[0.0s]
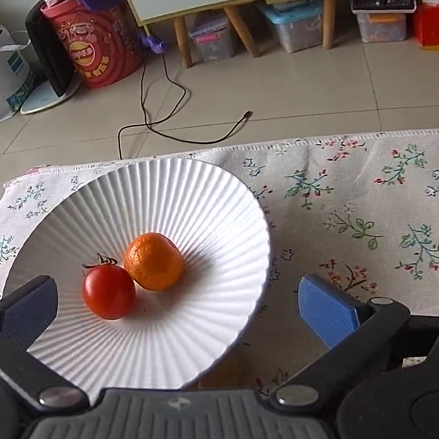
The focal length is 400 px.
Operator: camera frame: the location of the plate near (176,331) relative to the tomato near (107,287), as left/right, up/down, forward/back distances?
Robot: right: 4.7 cm, down: 2.4 cm, back: 1.9 cm
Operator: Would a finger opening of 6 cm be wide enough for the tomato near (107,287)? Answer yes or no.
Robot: yes
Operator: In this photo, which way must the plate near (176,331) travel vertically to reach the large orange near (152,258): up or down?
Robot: up
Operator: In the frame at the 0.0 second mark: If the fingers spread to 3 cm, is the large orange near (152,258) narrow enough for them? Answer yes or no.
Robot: no
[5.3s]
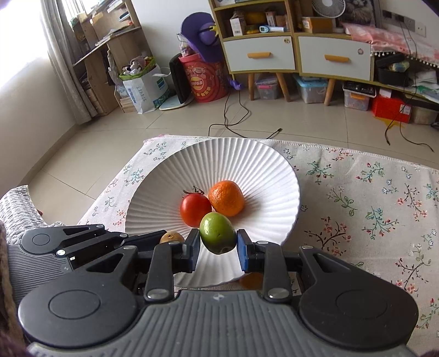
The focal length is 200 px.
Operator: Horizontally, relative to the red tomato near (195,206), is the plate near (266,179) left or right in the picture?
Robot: right
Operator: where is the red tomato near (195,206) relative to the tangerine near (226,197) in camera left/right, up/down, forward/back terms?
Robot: left: 3.4 cm, down: 1.0 cm, forward: 0.8 cm
